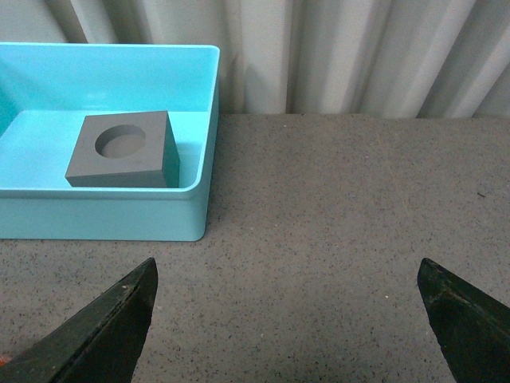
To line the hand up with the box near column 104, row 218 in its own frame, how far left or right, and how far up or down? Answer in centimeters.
Shift 15.0 centimeters to the left and 9.7 centimeters down.
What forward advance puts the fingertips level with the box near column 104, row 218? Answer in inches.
About 6.7 inches along the axis.
